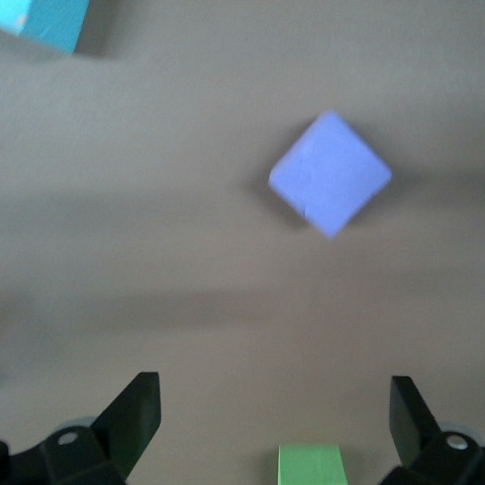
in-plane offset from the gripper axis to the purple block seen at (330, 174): 1 inch right, then 4 inches up
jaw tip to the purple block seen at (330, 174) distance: 6 inches
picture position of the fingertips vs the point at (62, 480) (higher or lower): higher
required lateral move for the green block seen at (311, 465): right
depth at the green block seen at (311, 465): 14 inches
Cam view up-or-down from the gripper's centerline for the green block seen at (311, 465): down
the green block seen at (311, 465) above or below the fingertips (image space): below
